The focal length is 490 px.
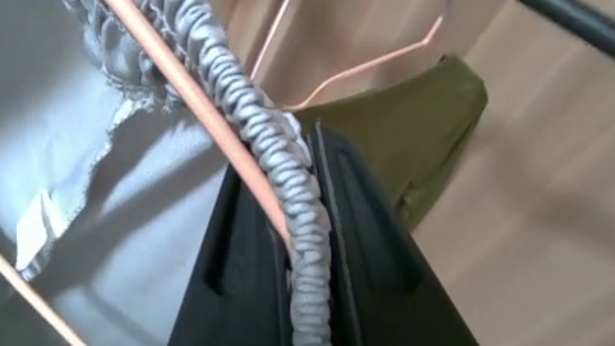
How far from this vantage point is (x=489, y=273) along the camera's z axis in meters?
0.789

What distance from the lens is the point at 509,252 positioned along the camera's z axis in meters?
0.759

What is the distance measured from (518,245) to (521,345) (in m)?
0.187

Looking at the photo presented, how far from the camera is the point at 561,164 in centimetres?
66.4

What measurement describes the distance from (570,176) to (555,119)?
0.081 m

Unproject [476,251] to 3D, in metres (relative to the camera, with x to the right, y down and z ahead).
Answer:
(0.251, 0.118, 0.782)

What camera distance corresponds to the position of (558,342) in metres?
0.790

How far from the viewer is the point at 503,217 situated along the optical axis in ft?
2.417

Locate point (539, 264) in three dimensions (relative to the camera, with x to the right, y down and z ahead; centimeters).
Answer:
(32.7, 13.0, 74.5)

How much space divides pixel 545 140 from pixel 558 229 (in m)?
0.134

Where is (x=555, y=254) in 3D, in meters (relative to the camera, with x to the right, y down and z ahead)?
(0.339, 0.112, 0.726)

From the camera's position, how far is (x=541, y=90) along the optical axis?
2.069ft

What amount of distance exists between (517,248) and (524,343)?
6.93 inches

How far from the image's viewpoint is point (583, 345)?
773 mm

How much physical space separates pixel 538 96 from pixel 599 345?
0.388m

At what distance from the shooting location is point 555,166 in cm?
66.9

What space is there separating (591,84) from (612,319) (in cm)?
34.4

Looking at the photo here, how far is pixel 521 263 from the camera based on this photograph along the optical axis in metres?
0.758
